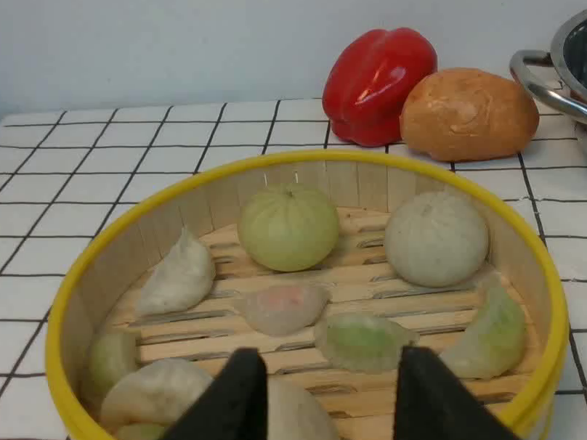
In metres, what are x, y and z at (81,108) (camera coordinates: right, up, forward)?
(-0.178, 0.094, 0.562)

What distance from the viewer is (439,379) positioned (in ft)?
0.33

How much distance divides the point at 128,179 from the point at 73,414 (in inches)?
9.94

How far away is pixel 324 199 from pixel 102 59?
286 millimetres

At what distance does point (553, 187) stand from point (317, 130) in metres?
0.17

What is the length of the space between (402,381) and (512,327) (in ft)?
0.62

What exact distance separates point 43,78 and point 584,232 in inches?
16.87

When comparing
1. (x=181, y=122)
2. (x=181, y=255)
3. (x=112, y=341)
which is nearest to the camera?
(x=112, y=341)

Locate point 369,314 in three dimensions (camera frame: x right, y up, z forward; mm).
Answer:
(37, -47, 320)

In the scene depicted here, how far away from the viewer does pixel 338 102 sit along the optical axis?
17.73 inches

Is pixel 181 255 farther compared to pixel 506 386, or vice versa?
pixel 181 255

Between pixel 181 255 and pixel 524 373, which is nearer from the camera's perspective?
pixel 524 373

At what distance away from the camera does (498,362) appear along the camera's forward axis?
0.27 meters

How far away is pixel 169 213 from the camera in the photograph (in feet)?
1.15

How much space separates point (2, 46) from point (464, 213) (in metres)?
0.41

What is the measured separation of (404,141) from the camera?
0.44 m

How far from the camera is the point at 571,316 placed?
31.6 cm

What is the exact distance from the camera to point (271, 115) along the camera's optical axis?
1.689ft

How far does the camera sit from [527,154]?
0.43 metres

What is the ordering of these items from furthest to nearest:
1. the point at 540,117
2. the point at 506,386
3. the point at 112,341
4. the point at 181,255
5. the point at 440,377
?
the point at 540,117, the point at 181,255, the point at 112,341, the point at 506,386, the point at 440,377

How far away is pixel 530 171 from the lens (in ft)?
1.37

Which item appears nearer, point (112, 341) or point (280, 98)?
point (112, 341)

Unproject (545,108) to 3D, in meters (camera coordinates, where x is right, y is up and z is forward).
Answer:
(0.185, 0.082, 0.478)
